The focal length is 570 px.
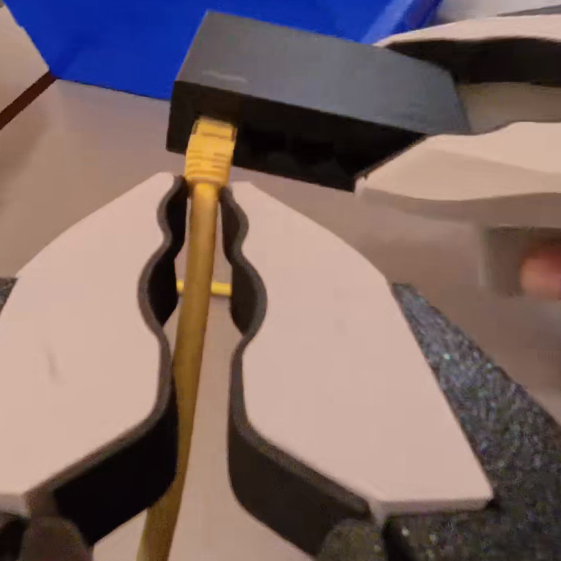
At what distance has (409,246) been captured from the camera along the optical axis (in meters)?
0.297

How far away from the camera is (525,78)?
197mm

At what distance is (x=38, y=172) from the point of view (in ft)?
1.246

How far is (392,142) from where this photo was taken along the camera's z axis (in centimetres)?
15.9

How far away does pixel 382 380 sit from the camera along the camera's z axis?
3.17 inches

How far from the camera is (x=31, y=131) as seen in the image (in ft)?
1.346

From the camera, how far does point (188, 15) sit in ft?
1.045
